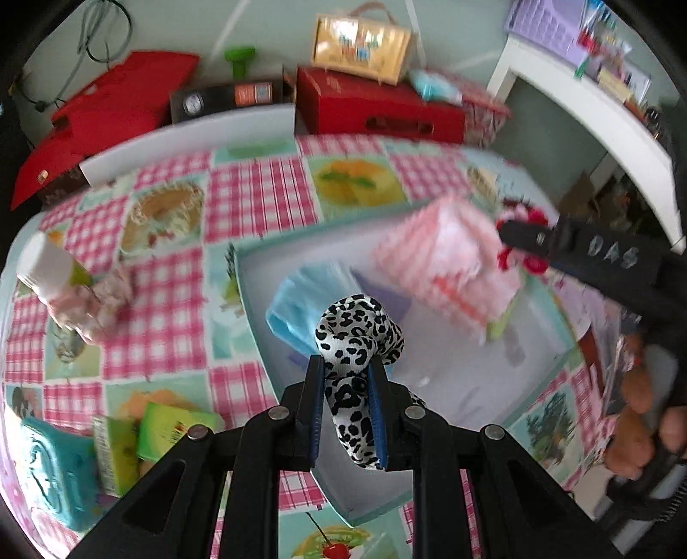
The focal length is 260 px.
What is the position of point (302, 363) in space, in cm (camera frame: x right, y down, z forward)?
(-3.2, 5.3, 20.2)

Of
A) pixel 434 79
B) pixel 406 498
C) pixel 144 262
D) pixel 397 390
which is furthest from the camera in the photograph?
pixel 434 79

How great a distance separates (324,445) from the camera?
0.176m

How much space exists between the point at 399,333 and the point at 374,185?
9.06 inches

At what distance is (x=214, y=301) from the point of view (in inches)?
8.54

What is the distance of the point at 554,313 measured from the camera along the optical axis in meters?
0.235

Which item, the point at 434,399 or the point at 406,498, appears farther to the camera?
the point at 434,399

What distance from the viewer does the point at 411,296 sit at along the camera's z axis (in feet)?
0.791

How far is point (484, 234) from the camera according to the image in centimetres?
21.6

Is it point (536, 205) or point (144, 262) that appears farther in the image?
point (536, 205)

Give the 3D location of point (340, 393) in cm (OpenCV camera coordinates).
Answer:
(-0.1, 4.0, 10.4)

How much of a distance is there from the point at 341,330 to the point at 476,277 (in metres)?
0.159

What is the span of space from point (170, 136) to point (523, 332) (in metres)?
0.558

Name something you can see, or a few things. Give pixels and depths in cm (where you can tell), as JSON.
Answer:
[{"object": "pink cloth", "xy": [442, 267], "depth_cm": 21.2}, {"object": "white-capped bottle", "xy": [47, 267]}, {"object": "black-and-white leopard-print scrunchie", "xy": [359, 331], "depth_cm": 12.3}, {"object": "teal pouch", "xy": [52, 469]}, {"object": "white board", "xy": [189, 142], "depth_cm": 31.5}, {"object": "pale pink scrunchie", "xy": [107, 301]}]

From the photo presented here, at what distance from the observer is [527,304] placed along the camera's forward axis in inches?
10.23

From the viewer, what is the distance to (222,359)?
0.196m

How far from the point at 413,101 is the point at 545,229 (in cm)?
45.2

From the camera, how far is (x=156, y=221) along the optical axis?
24.5cm
